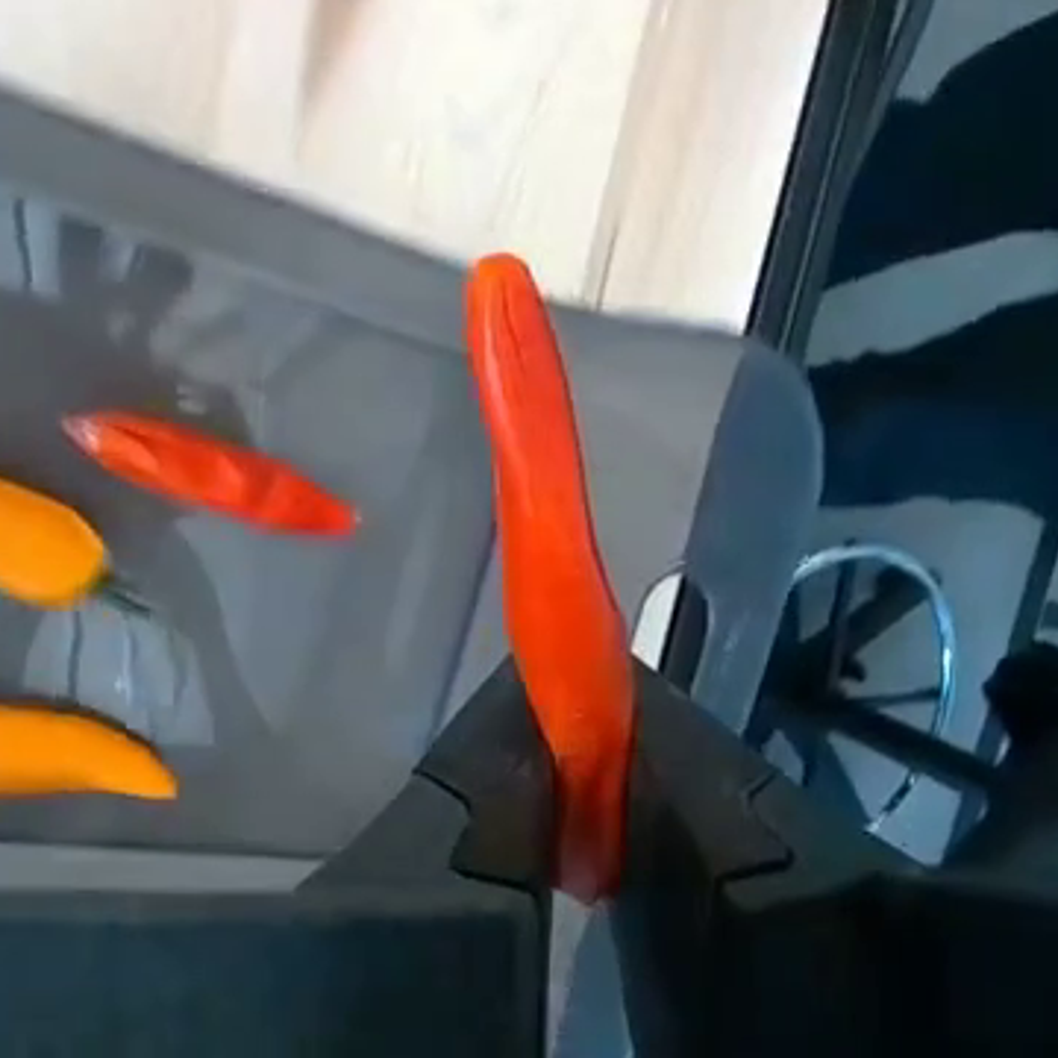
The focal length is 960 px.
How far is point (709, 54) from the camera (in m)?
0.223
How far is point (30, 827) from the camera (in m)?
0.190
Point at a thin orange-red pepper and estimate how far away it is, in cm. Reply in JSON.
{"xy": [559, 601], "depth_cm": 8.6}
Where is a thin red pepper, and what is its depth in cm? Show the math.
Position in the image: (195, 468)
Edge pixels: (64, 425), (354, 522)
Size in pixels = sqrt((354 - 64)^2 + (522 - 425)^2) = 306 px
Real size ≈ 6.0 cm
Distance = focal length * real size / size in pixels = 960 * 6.0 / 306 = 18.8 cm
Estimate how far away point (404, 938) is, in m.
0.035
